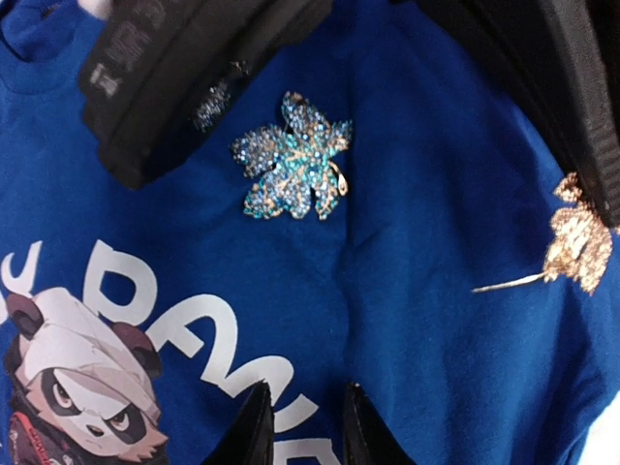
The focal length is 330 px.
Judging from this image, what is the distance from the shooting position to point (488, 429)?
0.083 meters

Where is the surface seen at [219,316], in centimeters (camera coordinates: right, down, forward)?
(-2.7, 2.8, 9.8)

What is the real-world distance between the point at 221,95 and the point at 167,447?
12.0 cm

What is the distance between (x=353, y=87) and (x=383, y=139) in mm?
20

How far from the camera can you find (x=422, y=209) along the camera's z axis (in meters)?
0.094

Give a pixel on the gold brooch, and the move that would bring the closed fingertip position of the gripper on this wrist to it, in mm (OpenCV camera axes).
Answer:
[579,242], offset (68, -49, -29)

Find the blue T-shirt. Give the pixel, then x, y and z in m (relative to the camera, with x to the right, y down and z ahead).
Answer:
(426,320), at (0.035, 0.028, 0.091)

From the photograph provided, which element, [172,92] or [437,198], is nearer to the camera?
[172,92]

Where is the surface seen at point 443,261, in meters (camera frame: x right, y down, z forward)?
(0.040, 0.010, 0.092)

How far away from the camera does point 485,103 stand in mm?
93

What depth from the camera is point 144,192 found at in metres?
0.100

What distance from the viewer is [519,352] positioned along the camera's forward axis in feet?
0.281

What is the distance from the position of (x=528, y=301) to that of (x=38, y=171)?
185 millimetres

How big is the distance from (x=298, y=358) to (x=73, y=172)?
104 mm

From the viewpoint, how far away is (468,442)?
84 mm

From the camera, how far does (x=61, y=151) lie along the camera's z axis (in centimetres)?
10.2

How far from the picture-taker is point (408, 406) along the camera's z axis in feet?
0.293

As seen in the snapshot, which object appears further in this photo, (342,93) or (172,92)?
(342,93)
